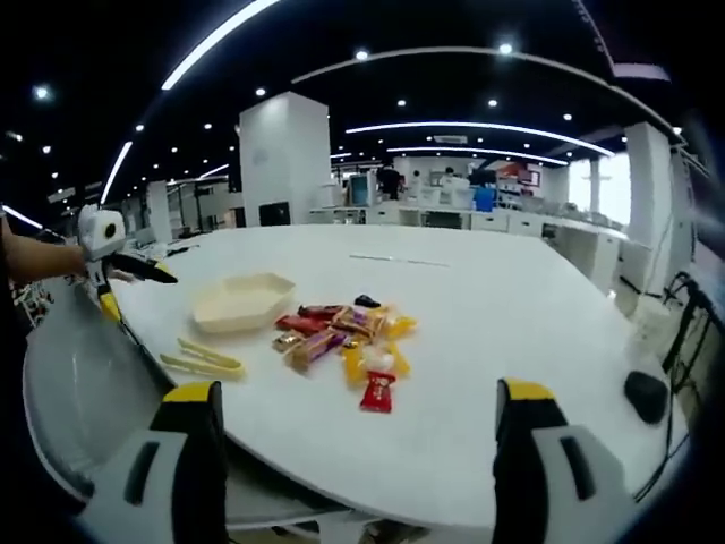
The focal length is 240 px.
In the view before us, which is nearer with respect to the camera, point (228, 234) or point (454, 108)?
point (228, 234)

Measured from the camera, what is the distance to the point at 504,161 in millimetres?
4482

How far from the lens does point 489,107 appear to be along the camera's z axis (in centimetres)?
309.2

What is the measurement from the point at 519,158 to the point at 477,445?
6672 millimetres

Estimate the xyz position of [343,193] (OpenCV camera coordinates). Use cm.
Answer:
(-16.5, -107.4, 285.8)

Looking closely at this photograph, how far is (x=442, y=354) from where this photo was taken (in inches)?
10.90

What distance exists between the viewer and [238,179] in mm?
3257

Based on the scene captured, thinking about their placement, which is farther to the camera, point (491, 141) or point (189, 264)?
point (491, 141)

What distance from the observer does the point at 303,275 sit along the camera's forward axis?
57.4 centimetres

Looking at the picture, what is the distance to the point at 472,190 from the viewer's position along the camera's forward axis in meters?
2.232

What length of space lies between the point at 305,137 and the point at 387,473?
3.631 metres

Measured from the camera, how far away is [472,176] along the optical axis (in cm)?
478.4

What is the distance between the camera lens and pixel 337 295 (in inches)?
18.14

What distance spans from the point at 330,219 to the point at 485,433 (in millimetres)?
3373

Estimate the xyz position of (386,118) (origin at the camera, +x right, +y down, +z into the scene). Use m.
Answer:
(0.644, -3.449, 4.258)

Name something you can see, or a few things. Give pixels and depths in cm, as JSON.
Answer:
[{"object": "cream container", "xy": [240, 302], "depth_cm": 43.6}, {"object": "white bench", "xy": [476, 306], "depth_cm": 38.0}]

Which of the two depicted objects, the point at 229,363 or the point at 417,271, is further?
the point at 417,271

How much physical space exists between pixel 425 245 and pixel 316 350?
64.3 centimetres
